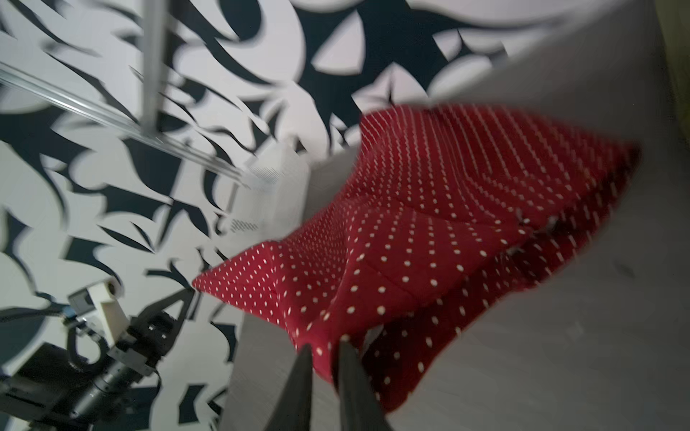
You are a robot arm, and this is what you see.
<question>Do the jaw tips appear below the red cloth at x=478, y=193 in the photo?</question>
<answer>yes</answer>
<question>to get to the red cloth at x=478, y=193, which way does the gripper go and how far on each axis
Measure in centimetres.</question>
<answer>right: 15 cm, up: 0 cm, forward: 16 cm</answer>
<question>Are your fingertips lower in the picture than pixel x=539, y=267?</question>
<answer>yes</answer>
